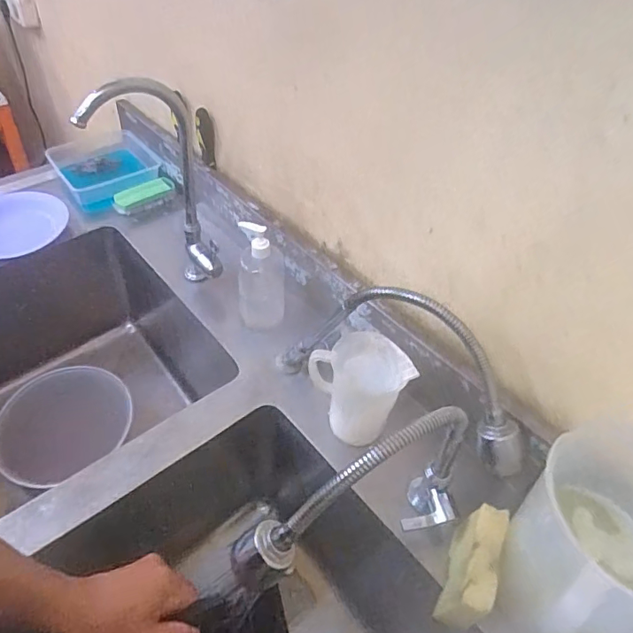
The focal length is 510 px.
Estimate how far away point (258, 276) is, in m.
0.728
